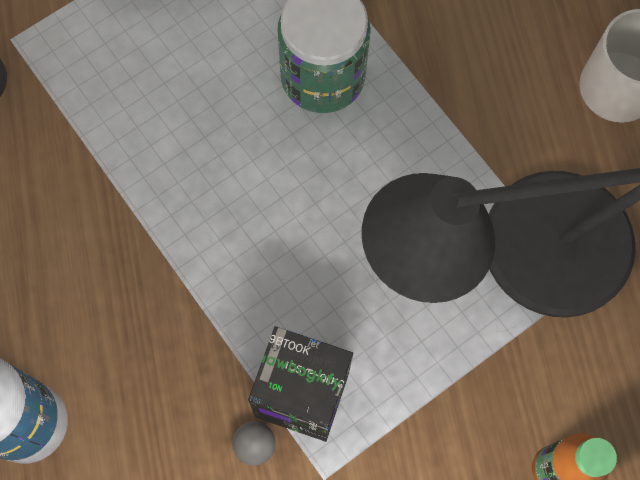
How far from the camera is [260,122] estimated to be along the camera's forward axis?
3.464 ft

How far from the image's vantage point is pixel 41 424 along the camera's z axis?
88.0cm

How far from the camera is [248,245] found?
3.340 feet

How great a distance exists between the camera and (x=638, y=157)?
1049mm

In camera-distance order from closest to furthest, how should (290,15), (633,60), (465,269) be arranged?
(465,269)
(290,15)
(633,60)

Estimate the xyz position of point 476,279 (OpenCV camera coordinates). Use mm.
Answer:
(132, 33, 864)

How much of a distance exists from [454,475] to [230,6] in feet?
1.765

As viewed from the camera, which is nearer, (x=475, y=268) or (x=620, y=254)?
(x=475, y=268)

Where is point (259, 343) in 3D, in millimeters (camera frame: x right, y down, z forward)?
(-59, 100, 990)

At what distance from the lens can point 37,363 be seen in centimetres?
98.3

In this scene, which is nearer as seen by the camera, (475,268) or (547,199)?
(475,268)

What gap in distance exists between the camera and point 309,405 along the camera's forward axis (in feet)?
2.780

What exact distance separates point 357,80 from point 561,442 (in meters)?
0.398

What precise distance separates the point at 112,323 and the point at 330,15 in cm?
36.2

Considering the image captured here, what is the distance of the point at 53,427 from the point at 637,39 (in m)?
0.690

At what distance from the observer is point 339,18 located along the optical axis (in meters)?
0.955

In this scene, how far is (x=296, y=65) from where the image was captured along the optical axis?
3.173ft
